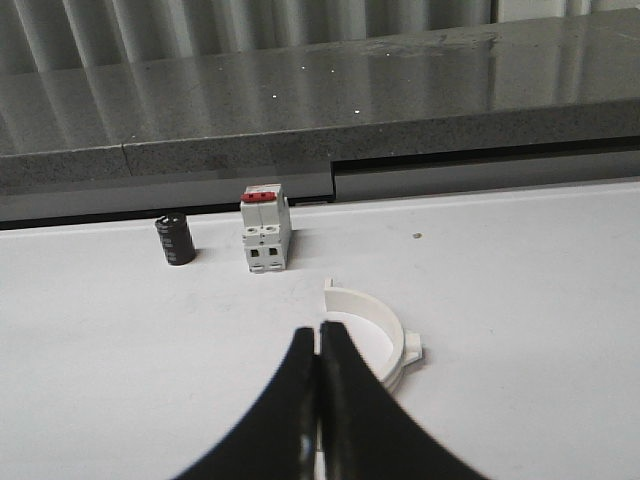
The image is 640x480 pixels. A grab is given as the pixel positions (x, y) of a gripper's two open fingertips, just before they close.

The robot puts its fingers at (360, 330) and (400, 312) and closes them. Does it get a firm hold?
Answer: Yes

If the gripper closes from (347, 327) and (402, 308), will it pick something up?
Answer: Yes

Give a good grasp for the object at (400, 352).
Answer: [[370, 333], [404, 320]]

